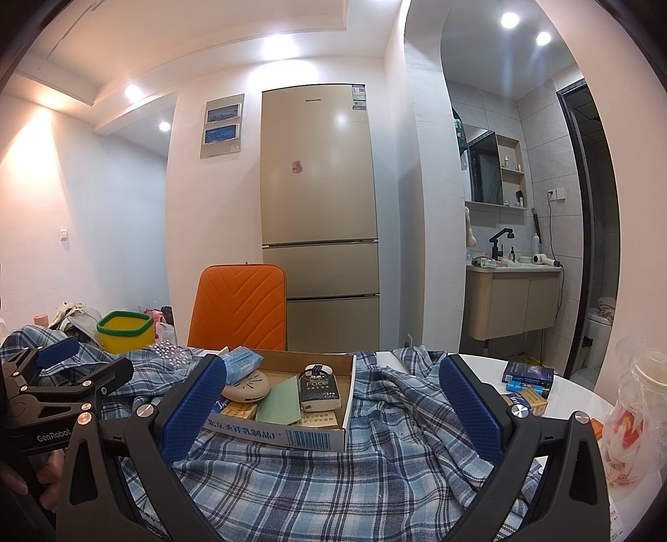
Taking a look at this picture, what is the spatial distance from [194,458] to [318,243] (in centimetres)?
98.4

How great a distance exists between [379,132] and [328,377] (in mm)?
1684

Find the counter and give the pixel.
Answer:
(571,400)

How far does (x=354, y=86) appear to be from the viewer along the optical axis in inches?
39.48

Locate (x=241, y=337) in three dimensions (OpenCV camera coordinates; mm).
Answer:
(-277, 171, 726)

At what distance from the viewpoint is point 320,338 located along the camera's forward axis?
1174mm

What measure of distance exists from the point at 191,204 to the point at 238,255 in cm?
54.1

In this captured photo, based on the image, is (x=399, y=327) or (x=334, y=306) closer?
(x=334, y=306)

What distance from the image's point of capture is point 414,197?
130.5cm

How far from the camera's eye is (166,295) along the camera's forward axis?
301.2cm

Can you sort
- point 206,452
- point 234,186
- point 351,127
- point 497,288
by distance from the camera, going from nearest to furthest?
point 206,452 < point 351,127 < point 497,288 < point 234,186

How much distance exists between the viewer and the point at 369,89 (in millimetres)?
1461

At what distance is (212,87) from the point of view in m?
1.43

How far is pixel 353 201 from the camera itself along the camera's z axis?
109.0 cm

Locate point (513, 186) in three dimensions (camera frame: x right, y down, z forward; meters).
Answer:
(1.399, -0.732, 1.527)

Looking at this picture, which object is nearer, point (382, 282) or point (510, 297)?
point (510, 297)

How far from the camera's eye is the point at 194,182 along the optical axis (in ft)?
5.08

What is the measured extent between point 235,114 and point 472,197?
178.8 centimetres
